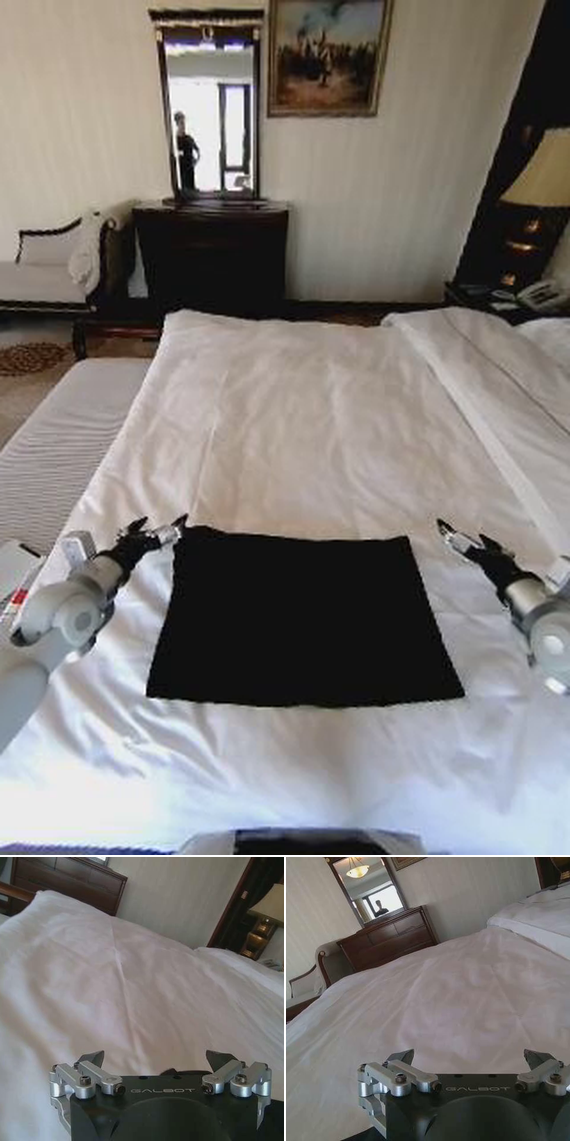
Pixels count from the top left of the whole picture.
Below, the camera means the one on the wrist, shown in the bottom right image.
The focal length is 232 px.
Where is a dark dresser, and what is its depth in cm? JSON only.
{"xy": [388, 937], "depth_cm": 285.1}
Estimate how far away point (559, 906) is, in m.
0.710
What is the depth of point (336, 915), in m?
3.167
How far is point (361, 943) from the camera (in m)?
2.866
